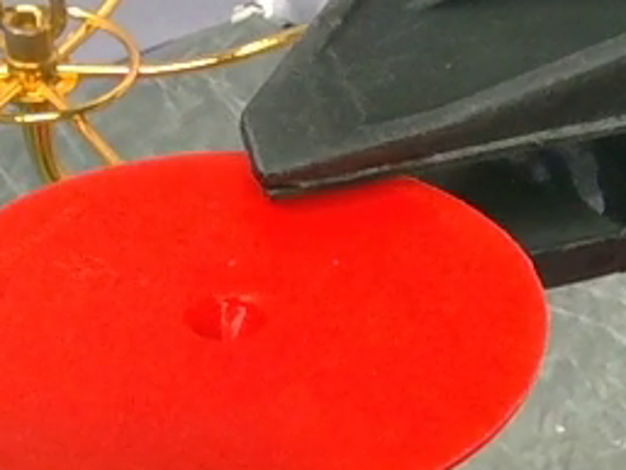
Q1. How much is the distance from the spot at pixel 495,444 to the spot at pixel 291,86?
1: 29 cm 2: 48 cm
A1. 2

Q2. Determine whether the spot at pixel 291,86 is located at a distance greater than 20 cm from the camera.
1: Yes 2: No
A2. 2

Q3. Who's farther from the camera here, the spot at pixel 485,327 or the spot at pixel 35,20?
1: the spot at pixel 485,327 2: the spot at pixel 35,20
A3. 2

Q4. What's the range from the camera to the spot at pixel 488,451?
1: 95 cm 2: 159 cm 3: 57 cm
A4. 3

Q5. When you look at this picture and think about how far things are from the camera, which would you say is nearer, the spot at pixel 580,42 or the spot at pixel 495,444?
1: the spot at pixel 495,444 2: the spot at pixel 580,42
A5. 2

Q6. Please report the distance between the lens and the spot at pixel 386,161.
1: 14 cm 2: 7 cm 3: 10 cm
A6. 1

